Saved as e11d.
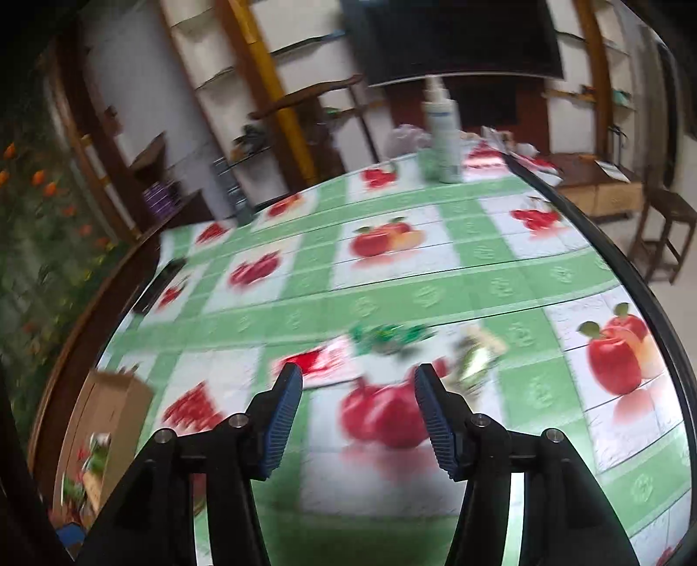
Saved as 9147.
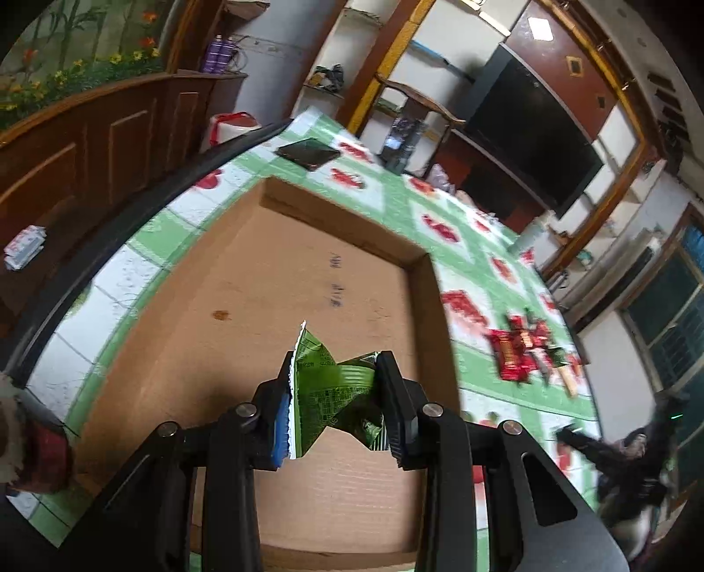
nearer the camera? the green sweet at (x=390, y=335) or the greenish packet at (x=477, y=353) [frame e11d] Pretty sure it's the greenish packet.
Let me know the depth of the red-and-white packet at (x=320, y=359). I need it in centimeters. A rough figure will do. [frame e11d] I'd estimate 21 centimetres.
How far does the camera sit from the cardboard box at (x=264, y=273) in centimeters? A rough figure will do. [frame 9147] I'd estimate 22 centimetres.
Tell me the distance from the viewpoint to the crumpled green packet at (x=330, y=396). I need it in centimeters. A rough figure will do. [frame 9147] About 9 centimetres.
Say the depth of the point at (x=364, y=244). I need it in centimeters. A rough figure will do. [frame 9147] I'd estimate 30 centimetres.
